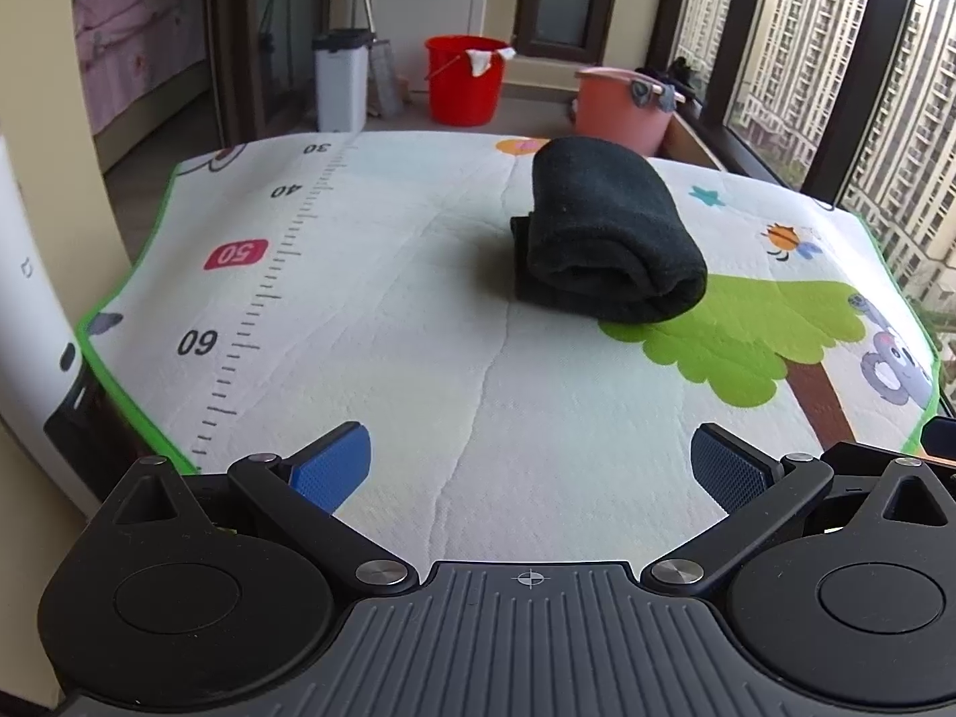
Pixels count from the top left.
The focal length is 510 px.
(1) Is the black garment at (602, 248) a place that the red bucket at (460, 99) reaches by moving closer to the camera or farther from the camera?
A. farther B. closer
Solution: B
(2) In relation to the white bin at (342, 51), is the black garment at (602, 248) right or left in the image?
A. right B. left
Solution: A
(3) Starting from the white bin at (342, 51), which way in the image do you go to reach the black garment at (602, 248): up or down?
A. up B. down
Solution: B
(4) Does the black garment at (602, 248) have a width below 18 centimetres?
A. No B. Yes
Solution: B
(5) Regarding the picture, is the black garment at (602, 248) down or up from the red bucket at (460, 99)?
A. down B. up
Solution: A
(6) Destination is the black garment at (602, 248). Moving the white bin at (342, 51) there: closer to the camera or farther from the camera?
A. farther B. closer
Solution: B
